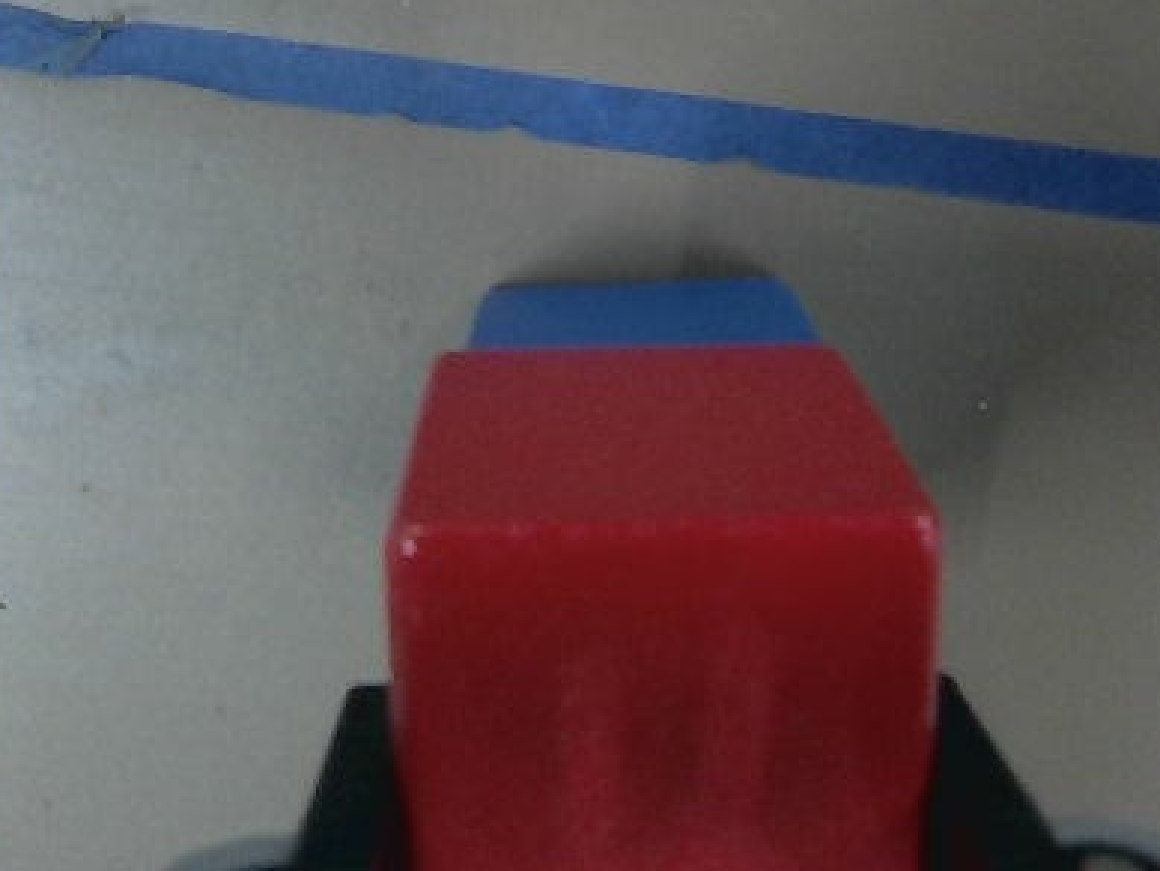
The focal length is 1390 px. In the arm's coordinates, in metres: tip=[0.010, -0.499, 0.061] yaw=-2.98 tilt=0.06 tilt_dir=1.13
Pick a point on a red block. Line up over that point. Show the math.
Red block: at (657, 642)
Spot straight below the gripper: (646, 756)
Error right in the picture ≈ 0.000 m
Error up in the picture ≈ 0.027 m
Picture right, in the arm's axes = (cos(yaw), sin(yaw)) = (cos(-2.98), sin(-2.98)) = (-0.987, -0.161)
Picture up, in the arm's axes = (-sin(yaw), cos(yaw)) = (0.161, -0.987)
Move = error right · picture right + error up · picture up = 0.000 · (-0.987, -0.161) + 0.027 · (0.161, -0.987) = (0.004, -0.027) m
Target = tip + move = (0.010, -0.499) + (0.004, -0.027) = (0.014, -0.526) m
Distance to move = √(0.004² + (-0.027)²) = 0.027 m
Already lined up (within 0.02 m)? 0.027 ≥ 0.02, so no
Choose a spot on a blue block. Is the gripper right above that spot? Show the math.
Blue block: at (642, 314)
Spot straight below the gripper: (646, 756)
Error right in the picture ≈ 0.002 m
Error up in the picture ≈ 0.043 m
Picture right, in the arm's axes = (cos(yaw), sin(yaw)) = (cos(-2.98), sin(-2.98)) = (-0.987, -0.161)
Picture up, in the arm's axes = (-sin(yaw), cos(yaw)) = (0.161, -0.987)
Move = error right · picture right + error up · picture up = 0.002 · (-0.987, -0.161) + 0.043 · (0.161, -0.987) = (0.005, -0.043) m
Target = tip + move = (0.010, -0.499) + (0.005, -0.043) = (0.015, -0.542) m
Distance to move = √(0.005² + (-0.043)²) = 0.043 m
Lined up (within 0.02 m)? 0.043 ≥ 0.02, so no
